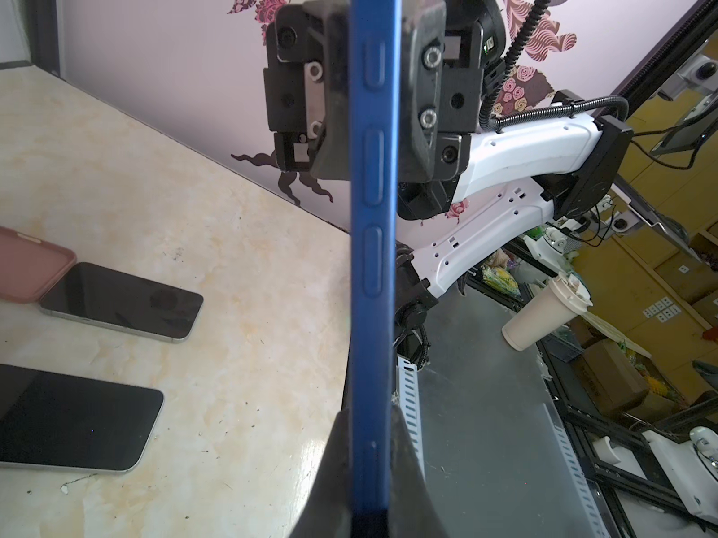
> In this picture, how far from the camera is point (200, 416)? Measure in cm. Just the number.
33.6
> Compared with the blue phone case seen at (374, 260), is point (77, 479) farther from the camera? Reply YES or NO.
YES
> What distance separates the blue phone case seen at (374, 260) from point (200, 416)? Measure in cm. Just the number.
36.4
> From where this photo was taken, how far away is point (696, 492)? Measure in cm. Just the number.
63.8
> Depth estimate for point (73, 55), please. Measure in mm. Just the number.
610
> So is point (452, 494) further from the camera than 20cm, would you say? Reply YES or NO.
YES
